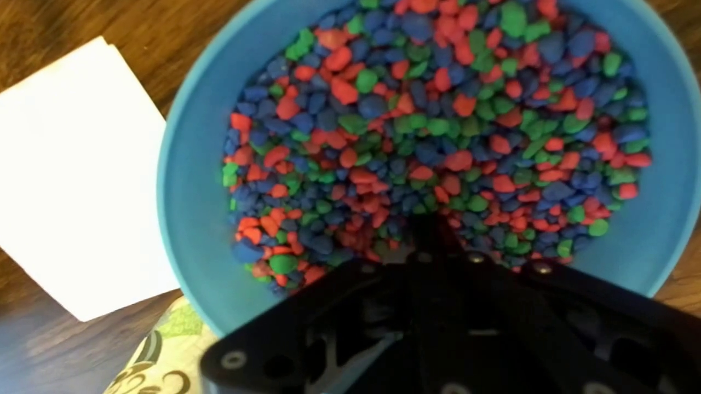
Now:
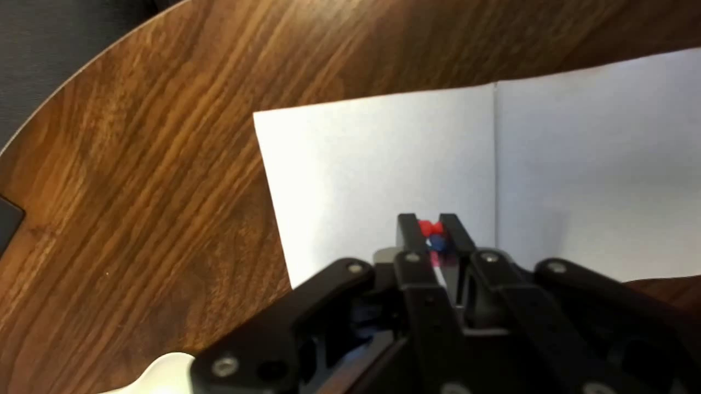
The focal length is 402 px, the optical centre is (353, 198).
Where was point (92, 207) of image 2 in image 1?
out of view
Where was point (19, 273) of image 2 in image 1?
out of view
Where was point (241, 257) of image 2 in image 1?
out of view
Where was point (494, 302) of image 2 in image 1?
on the gripper
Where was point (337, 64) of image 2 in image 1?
out of view
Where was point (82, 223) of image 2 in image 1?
out of view
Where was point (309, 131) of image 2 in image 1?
out of view
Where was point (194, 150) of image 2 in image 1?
out of view
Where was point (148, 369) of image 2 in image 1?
out of view
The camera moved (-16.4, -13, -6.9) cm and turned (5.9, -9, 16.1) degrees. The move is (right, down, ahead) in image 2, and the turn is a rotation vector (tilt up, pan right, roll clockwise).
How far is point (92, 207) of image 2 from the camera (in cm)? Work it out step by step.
Match in image 1: out of view, so can't triangulate
Estimated depth: about 21.1 cm
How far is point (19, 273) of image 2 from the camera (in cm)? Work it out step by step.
Match in image 1: out of view, so can't triangulate
Estimated depth: about 22.9 cm
